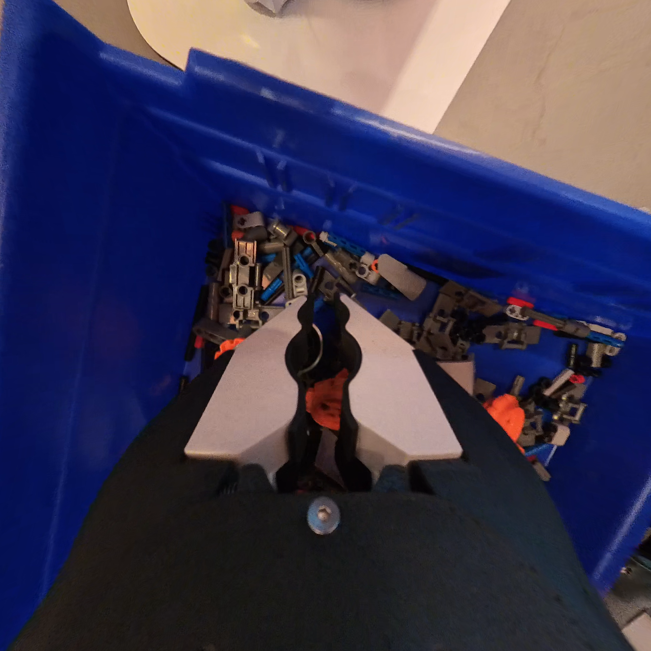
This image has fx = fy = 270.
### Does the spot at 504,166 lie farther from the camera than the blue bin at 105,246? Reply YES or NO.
NO

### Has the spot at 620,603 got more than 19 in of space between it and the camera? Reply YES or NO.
NO

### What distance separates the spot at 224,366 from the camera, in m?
Measured from the camera, the spot at 224,366 is 0.088 m away.

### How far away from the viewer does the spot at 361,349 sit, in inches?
In this image, the depth of the spot at 361,349 is roughly 3.7 in.

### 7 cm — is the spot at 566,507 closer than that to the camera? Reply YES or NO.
NO

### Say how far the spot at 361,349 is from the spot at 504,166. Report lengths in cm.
As the crow flies, the spot at 361,349 to the spot at 504,166 is 6.2 cm.

